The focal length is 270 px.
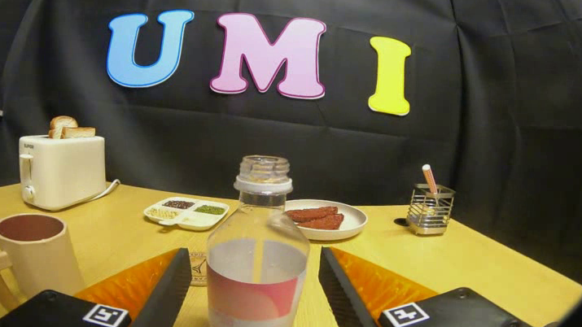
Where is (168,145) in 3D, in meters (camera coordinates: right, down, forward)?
(-0.365, -0.059, 0.735)

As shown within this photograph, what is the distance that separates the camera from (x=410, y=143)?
822mm

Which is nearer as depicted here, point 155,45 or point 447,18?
point 155,45

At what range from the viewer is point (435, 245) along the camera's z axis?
436mm

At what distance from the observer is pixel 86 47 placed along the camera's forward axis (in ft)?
2.148

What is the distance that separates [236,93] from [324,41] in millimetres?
340

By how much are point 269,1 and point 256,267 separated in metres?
0.887

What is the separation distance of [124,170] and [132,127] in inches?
6.33

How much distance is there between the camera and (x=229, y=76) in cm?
73.1

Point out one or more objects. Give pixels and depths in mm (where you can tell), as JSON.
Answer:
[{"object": "coaster", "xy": [198, 268]}, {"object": "bottle", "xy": [258, 271], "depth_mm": 136}, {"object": "bench", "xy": [466, 263], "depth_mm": 349}]

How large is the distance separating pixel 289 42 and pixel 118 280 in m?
0.812

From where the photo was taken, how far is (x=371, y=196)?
826 millimetres

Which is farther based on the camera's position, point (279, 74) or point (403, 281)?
point (279, 74)

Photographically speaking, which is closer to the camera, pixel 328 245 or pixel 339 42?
pixel 328 245

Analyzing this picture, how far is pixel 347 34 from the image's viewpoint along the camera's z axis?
0.759 metres

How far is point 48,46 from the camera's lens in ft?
2.042

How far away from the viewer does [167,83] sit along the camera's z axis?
712 millimetres

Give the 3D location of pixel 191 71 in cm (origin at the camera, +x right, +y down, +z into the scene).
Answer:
(-29.4, -31.4, 71.6)
